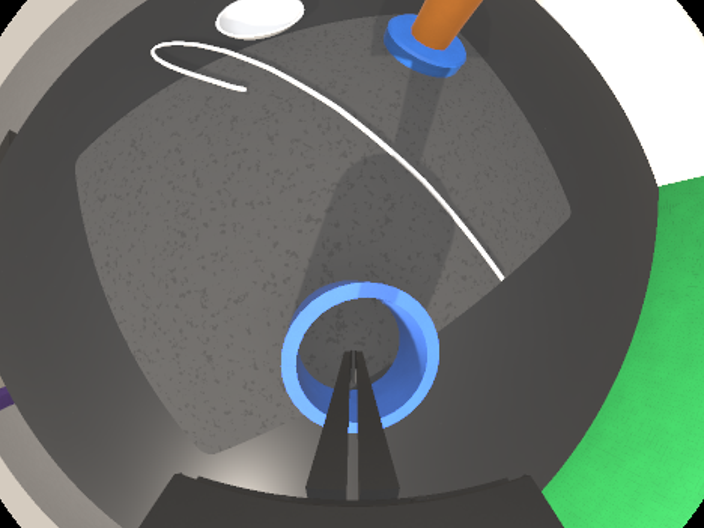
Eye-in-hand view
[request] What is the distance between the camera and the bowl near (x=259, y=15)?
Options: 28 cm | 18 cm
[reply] 18 cm
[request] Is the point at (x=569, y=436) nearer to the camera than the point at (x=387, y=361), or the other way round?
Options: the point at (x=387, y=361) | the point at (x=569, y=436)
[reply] the point at (x=387, y=361)
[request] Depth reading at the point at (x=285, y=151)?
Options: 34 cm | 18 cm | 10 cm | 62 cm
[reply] 18 cm
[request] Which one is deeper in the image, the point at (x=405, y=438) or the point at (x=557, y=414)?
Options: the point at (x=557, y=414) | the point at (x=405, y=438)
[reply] the point at (x=557, y=414)
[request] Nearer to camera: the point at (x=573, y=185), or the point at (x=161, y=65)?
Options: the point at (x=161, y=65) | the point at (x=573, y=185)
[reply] the point at (x=161, y=65)
